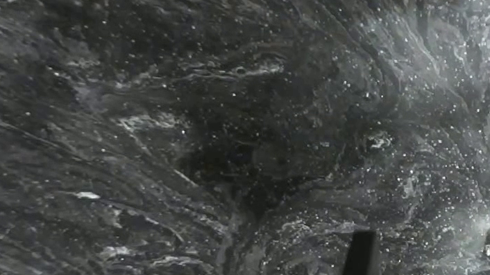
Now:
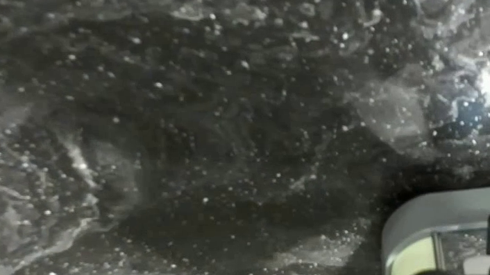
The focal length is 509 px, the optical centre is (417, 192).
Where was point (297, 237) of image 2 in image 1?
out of view
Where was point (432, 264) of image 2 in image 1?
out of view
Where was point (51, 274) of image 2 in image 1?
out of view
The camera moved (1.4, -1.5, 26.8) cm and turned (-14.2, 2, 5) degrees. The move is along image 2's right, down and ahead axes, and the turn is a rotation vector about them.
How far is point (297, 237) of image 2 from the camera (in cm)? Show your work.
Same point in image 1: out of view, so can't triangulate
Depth by eye ≈ 21.5 cm
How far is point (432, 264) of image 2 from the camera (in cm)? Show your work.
Same point in image 1: out of view, so can't triangulate
Depth by eye ≈ 17.7 cm
